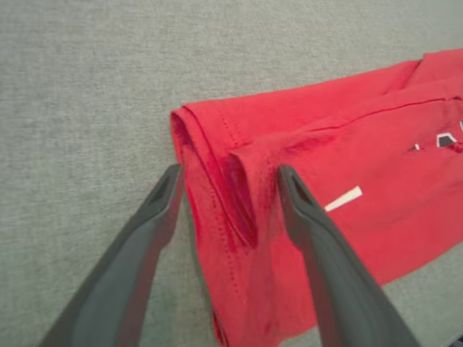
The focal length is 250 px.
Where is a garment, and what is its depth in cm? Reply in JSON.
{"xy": [407, 141], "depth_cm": 15.4}
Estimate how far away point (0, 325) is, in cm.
8.9
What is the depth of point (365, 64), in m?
0.198
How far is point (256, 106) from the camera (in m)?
0.139
